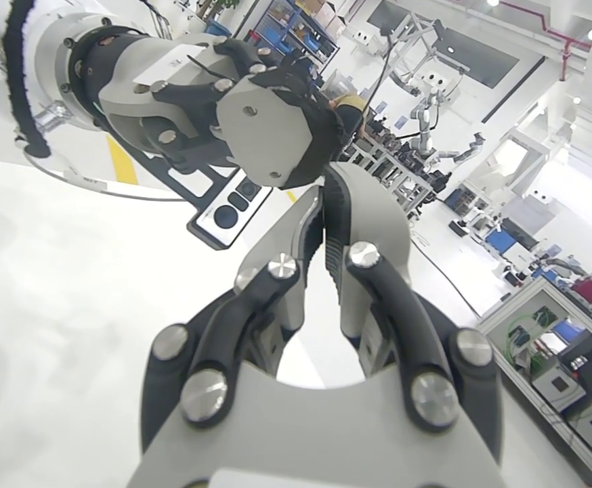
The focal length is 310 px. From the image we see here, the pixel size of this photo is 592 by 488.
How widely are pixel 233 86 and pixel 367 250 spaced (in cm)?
9.6

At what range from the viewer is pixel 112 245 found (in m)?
0.46

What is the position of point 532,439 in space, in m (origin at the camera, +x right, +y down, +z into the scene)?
(1.704, 1.360, 2.356)

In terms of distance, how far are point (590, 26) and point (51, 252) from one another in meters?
6.71

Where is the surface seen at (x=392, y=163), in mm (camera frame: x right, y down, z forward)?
(1361, -1146, 4002)

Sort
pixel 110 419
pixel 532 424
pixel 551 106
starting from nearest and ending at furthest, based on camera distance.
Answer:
pixel 110 419
pixel 532 424
pixel 551 106

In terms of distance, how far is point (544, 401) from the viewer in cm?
256.7

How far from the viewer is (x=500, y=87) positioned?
17.224 feet

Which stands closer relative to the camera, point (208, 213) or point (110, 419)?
point (208, 213)

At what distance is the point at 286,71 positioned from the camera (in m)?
0.11

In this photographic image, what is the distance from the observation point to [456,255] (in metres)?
5.30

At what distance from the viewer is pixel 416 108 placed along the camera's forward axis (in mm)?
3369

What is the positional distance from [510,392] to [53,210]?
337.4 centimetres

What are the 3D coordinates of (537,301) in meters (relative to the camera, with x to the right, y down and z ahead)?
(2.123, 0.484, 2.623)

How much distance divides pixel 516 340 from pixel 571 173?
480.3 cm

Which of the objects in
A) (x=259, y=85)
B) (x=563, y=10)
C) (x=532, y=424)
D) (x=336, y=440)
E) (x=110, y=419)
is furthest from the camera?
(x=563, y=10)

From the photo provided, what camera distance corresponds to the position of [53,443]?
0.998ft

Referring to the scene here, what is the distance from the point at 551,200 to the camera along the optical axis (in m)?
5.40

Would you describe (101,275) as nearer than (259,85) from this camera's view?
No

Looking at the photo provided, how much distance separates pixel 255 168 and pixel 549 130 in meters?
7.75

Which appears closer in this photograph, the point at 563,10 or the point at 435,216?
the point at 563,10

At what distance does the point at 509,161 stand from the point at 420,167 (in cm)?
326.6

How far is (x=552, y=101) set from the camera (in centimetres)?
514.3
